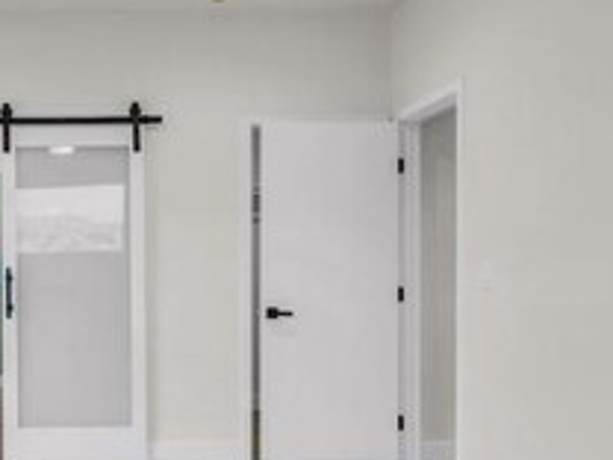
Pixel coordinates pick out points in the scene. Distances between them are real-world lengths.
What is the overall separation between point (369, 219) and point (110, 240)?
5.05 ft

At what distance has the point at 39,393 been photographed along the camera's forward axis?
17.0 feet

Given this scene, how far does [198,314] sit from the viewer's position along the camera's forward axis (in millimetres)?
5432

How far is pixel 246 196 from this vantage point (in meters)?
5.52

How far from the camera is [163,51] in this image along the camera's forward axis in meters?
5.49

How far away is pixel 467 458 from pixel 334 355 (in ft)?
3.51

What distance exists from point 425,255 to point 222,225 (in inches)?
47.7

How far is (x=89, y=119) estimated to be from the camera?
5292 millimetres

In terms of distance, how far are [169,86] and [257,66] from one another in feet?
1.78

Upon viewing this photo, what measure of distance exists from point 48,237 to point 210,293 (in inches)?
40.6

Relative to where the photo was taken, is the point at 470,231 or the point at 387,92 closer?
the point at 470,231

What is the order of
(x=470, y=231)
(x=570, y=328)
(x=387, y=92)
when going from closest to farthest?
(x=570, y=328), (x=470, y=231), (x=387, y=92)

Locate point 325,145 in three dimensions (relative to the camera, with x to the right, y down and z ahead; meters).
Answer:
(0.07, -0.49, 5.63)

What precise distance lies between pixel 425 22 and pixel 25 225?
8.24 feet

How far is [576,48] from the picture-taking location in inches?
157

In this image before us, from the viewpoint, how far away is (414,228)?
225 inches

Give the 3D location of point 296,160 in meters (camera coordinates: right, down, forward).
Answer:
(-0.10, -0.41, 5.58)

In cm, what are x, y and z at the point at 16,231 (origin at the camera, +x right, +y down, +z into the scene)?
(-173, 0, 523)

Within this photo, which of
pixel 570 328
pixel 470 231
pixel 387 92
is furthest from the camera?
pixel 387 92

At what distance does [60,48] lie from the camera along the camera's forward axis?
17.5 ft

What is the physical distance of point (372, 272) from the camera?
5.65 metres

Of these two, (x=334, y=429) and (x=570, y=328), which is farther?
(x=334, y=429)
